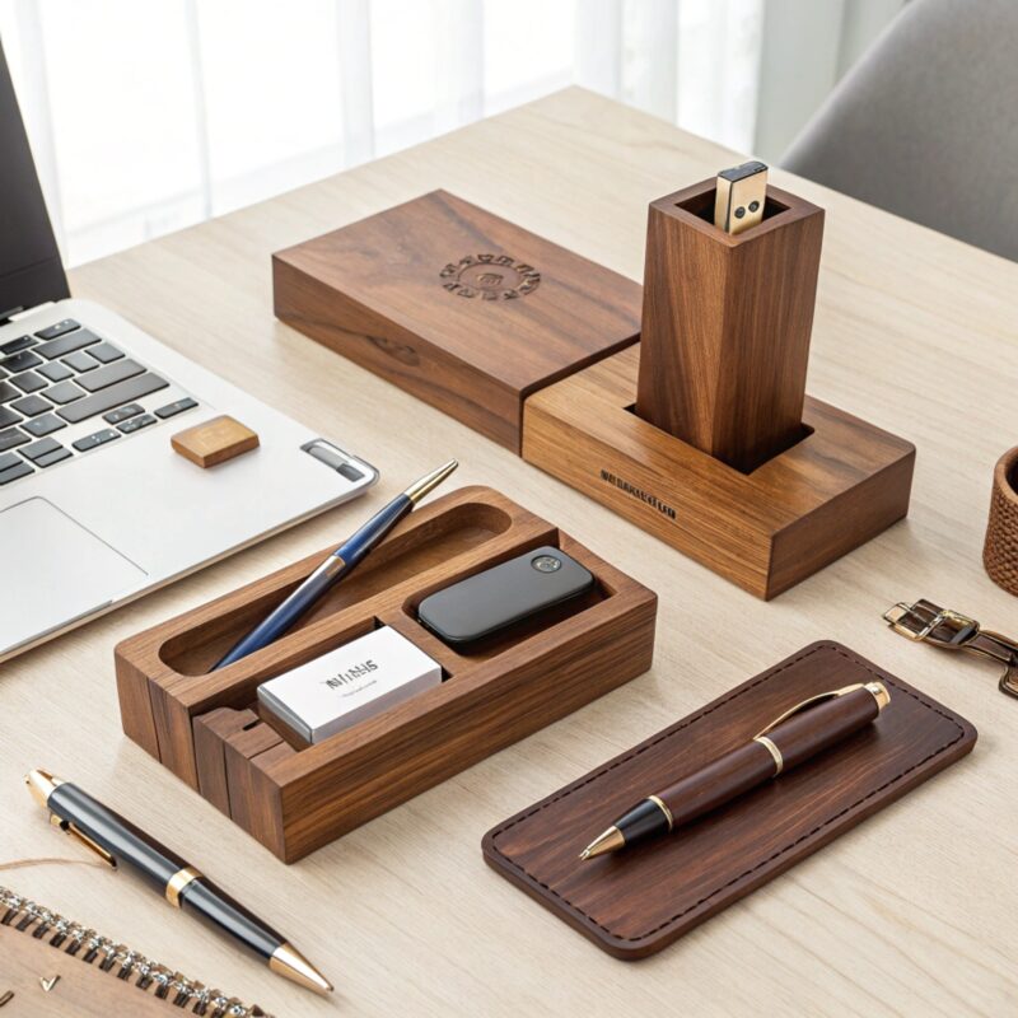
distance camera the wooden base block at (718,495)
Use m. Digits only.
1.016
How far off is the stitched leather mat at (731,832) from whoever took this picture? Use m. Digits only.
0.891
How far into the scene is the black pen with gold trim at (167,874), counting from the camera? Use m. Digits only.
0.870
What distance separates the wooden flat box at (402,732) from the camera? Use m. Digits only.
0.893
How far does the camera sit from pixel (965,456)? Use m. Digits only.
1.110
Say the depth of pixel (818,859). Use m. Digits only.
0.892
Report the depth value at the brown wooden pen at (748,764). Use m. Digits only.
0.904
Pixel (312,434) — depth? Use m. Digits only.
1.091
